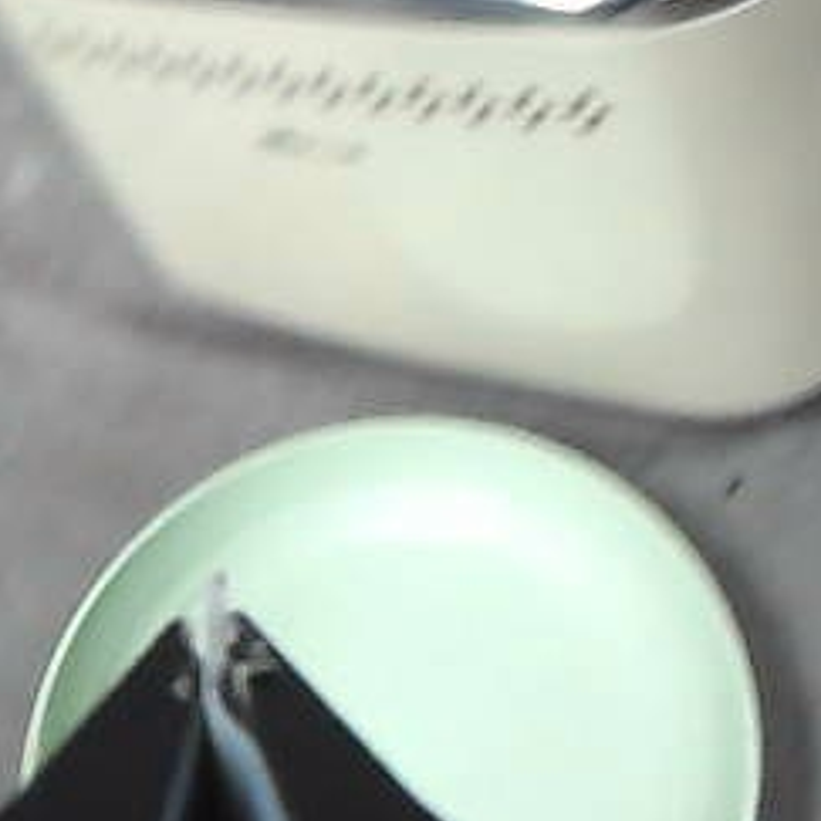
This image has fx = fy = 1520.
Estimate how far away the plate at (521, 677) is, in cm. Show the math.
Physical span ≈ 19.1 cm
Edge pixels: (116, 559), (762, 747)
Apparent span = √((762 - 116)² + (747 - 559)²) = 673 px
Distance from the camera = focal length · physical span / apparent span = 1520 · 19.1 / 673 = 43.1 cm
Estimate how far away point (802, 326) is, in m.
0.402
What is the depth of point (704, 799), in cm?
38.2
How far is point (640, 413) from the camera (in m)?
0.462
